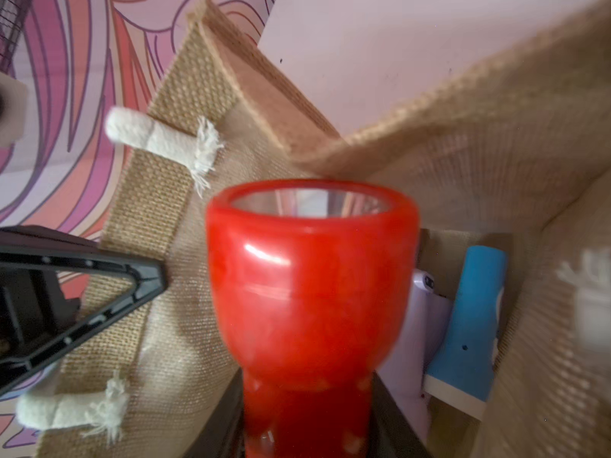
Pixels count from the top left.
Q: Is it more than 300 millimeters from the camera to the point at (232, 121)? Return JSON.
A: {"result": false}
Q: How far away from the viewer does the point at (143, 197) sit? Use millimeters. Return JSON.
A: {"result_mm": 124}
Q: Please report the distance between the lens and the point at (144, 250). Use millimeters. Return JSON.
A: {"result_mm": 131}
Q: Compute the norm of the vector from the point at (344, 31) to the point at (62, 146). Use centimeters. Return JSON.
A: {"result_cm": 42.9}
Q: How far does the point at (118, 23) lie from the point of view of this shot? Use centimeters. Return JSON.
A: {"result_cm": 35.4}
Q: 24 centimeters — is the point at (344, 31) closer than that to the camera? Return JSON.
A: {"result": false}
